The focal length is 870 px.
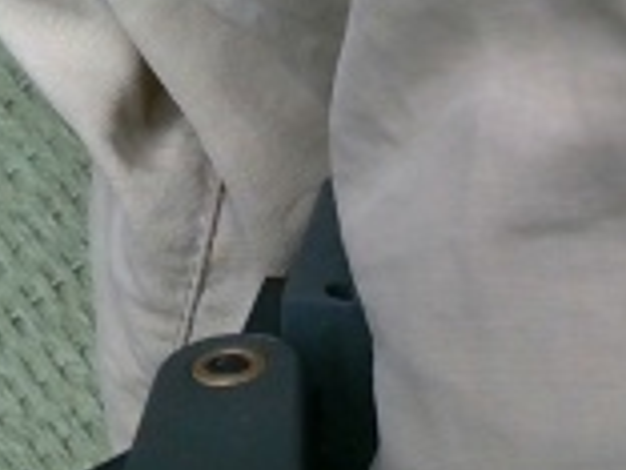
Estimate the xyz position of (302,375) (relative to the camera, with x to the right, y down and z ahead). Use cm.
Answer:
(-0.1, 1.3, 8.0)

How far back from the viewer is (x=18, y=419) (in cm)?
36.3

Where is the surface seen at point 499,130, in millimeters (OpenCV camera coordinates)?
(14, -8, 62)

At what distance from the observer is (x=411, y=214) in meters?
0.067

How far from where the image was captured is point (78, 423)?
35.7 cm

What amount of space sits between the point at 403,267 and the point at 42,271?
0.325 metres

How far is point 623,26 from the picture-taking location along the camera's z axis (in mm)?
58

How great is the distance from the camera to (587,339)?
6.1cm

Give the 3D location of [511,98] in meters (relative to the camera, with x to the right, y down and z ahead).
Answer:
(0.014, -0.010, 0.062)

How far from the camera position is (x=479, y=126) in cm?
6.3

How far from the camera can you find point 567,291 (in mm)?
62

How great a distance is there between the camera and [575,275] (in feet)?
0.201

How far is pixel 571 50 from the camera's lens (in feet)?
0.196
